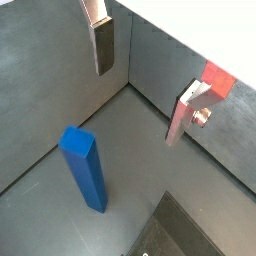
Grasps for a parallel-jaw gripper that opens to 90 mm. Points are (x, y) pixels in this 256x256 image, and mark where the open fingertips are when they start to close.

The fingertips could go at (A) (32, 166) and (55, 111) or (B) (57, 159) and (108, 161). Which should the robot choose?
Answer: B

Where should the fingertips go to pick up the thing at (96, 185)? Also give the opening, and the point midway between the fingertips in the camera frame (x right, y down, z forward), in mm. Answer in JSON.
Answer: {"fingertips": [[57, 183], [107, 141]], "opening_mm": 66, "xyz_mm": [-47, 27, 180]}

